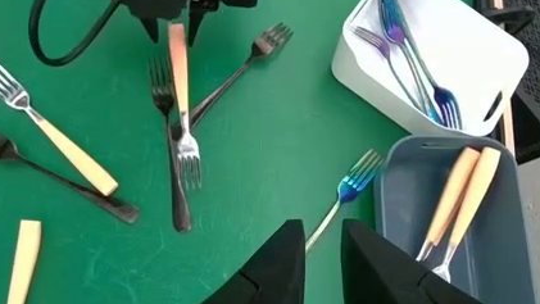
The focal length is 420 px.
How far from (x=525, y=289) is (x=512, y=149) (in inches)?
7.63

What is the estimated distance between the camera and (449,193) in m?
0.440

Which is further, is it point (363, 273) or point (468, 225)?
point (468, 225)

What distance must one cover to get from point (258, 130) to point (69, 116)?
211 millimetres

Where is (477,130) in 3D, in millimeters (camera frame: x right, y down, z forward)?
(223, -23, 438)

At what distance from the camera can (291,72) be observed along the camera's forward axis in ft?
1.697

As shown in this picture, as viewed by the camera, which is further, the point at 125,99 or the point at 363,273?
the point at 125,99

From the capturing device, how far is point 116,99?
47.9cm

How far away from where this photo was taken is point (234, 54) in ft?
1.687

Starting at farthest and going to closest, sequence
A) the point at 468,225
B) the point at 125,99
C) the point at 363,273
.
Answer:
1. the point at 125,99
2. the point at 468,225
3. the point at 363,273

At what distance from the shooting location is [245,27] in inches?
20.78

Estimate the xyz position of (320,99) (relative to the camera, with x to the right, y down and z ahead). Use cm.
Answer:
(6.2, -6.4, 51.1)

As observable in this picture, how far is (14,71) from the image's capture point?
1.555ft

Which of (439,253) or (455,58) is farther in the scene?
(455,58)

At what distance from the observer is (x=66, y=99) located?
1.549 feet

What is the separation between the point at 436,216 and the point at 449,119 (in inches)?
4.91

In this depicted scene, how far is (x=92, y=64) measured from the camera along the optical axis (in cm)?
48.8

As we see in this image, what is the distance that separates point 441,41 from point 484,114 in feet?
0.389

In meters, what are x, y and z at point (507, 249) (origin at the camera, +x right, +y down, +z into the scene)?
(0.249, 0.102, 0.422)

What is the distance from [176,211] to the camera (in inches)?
17.70

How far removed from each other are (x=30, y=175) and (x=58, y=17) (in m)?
0.193

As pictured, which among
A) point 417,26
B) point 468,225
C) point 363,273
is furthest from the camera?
point 417,26

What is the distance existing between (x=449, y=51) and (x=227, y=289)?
0.547m
